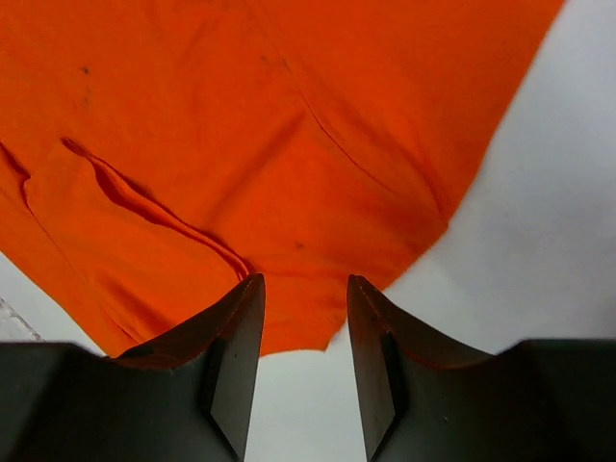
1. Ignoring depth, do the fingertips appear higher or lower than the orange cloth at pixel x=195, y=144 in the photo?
lower
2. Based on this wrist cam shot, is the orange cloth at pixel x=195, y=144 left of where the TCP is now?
yes
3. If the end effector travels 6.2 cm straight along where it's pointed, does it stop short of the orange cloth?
yes
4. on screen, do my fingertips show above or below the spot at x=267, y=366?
above
